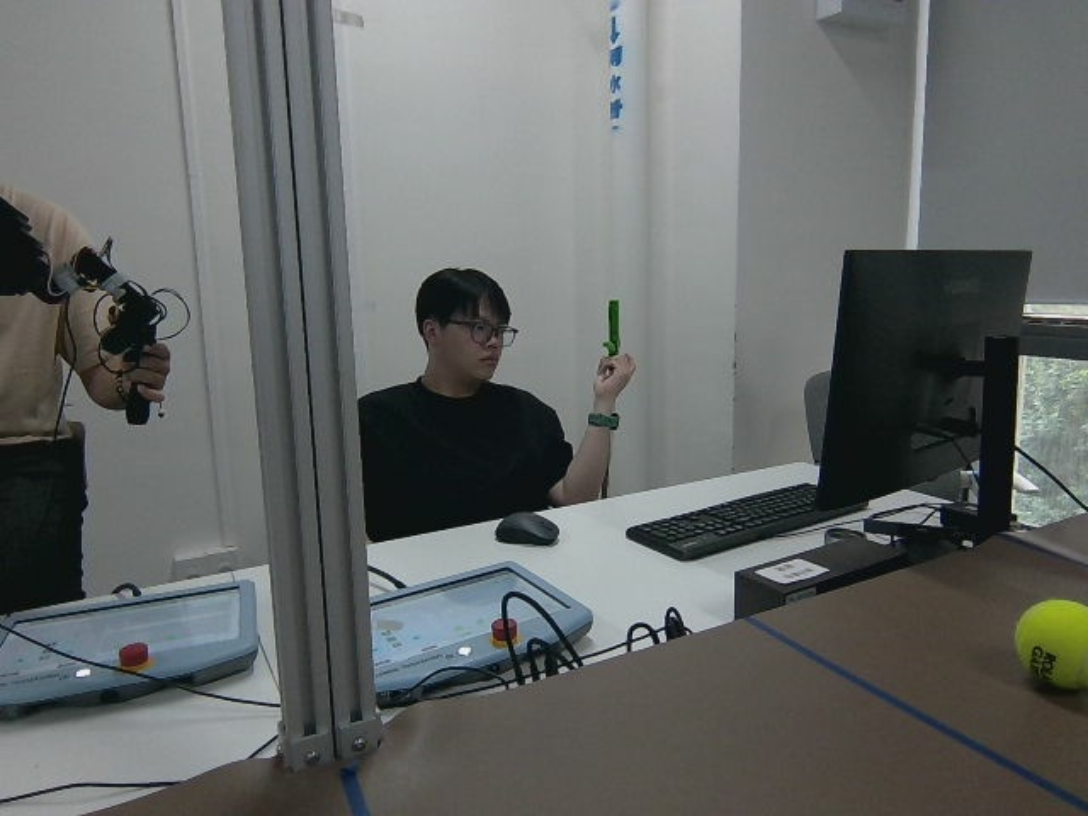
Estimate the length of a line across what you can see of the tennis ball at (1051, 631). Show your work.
Real size: about 6.4 cm
Edges: (1051, 600), (1051, 684)
Apparent size = 684 - 600 = 84 px
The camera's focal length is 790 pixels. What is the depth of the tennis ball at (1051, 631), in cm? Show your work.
Distance = focal length * real size / apparent size = 790 * 6.4 / 84 = 60.2 cm
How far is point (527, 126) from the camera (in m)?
2.631
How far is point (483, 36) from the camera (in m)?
2.525
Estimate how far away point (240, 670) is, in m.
0.888
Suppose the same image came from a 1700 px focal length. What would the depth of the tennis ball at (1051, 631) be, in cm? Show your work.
Distance = focal length * real size / apparent size = 1700 * 6.4 / 84 = 129.5 cm
